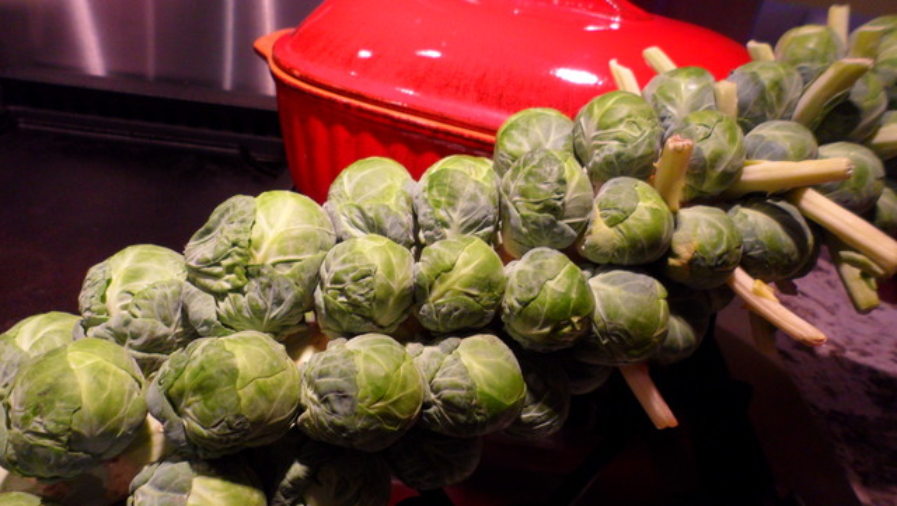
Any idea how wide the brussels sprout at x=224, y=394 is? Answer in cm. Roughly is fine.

4 cm

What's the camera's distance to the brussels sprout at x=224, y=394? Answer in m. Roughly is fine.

0.21 m

